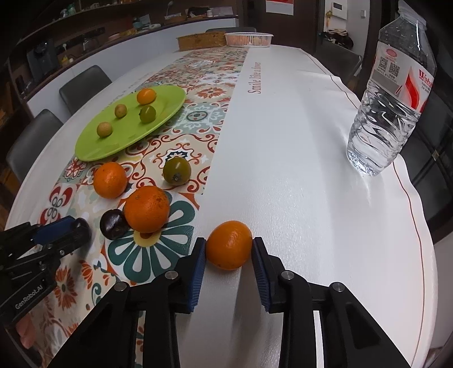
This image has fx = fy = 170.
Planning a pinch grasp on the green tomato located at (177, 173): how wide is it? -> 0.027 m.
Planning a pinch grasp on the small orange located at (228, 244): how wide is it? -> 0.029 m.
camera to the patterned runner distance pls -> 0.365 m.
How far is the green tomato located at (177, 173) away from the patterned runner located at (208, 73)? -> 0.362 m.
